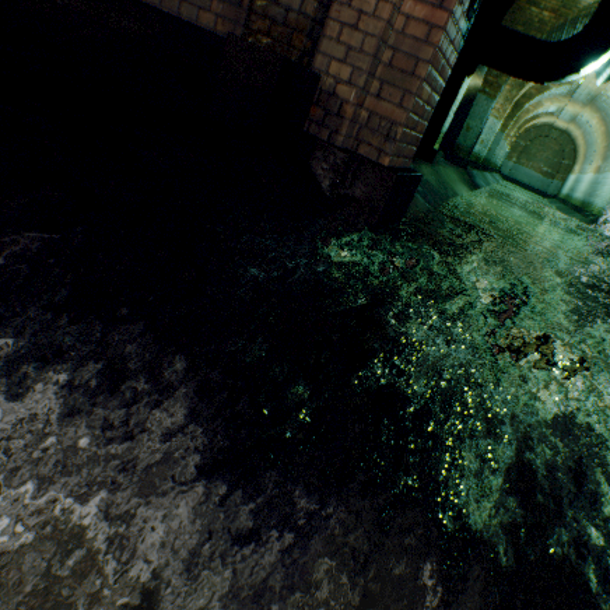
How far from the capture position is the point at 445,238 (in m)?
3.87

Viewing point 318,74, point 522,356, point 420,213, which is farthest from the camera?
point 420,213

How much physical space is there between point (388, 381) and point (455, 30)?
2434mm

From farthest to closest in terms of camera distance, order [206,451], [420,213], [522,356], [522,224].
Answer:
[522,224]
[420,213]
[522,356]
[206,451]

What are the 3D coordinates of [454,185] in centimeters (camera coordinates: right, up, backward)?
(271, 215, -777)

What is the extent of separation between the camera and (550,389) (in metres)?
2.14

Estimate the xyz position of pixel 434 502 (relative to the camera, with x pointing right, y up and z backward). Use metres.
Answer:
(0.44, -0.66, -1.46)

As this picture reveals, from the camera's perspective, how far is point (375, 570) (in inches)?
49.5

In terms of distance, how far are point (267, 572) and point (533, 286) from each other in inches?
163

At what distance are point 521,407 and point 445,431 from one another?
455 millimetres

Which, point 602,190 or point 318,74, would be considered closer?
point 318,74

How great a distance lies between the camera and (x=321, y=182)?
9.17 feet

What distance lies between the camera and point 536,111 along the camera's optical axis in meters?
22.8

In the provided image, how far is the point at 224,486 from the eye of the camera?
88cm

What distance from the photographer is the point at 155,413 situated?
0.97m

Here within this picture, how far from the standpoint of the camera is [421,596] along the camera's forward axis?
1.23 metres

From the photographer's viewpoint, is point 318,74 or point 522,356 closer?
point 522,356

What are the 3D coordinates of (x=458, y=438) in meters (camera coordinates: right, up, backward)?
(0.60, -0.52, -1.69)

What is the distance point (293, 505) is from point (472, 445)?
1.04m

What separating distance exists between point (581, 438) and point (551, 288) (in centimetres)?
297

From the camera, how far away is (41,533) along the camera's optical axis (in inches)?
41.7

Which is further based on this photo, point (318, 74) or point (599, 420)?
point (318, 74)

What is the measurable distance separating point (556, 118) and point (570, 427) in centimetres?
3108
